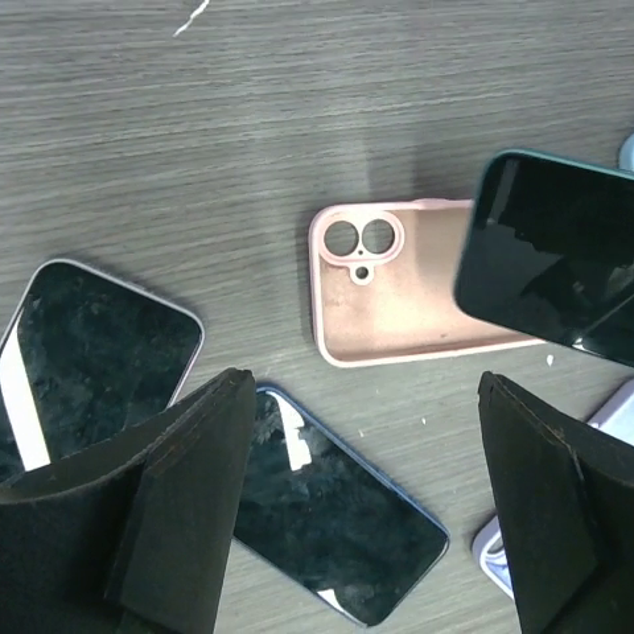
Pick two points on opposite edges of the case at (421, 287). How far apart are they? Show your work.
True size ≈ 7.8 cm
Edge pixels: (412, 202), (429, 357)
Size in pixels = √((429 - 412)² + (357 - 202)²) = 156 px
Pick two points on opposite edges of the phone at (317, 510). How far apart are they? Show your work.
True size ≈ 7.1 cm
Edge pixels: (273, 564), (361, 457)
Size in pixels = √((361 - 273)² + (564 - 457)²) = 139 px
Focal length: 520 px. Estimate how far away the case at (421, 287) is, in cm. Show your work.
Distance from the camera = focal length · true size / size in pixels = 520 · 7.8 / 156 = 26.0 cm
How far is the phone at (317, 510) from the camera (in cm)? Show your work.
Distance from the camera = focal length · true size / size in pixels = 520 · 7.1 / 139 = 26.6 cm
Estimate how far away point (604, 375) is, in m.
0.306
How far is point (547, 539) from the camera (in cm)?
9.4
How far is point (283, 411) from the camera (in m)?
0.247
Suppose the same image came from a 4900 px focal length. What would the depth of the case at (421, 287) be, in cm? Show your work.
Distance from the camera = focal length · true size / size in pixels = 4900 · 7.8 / 156 = 245.0 cm
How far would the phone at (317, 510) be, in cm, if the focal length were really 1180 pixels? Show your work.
Distance from the camera = focal length · true size / size in pixels = 1180 · 7.1 / 139 = 60.3 cm
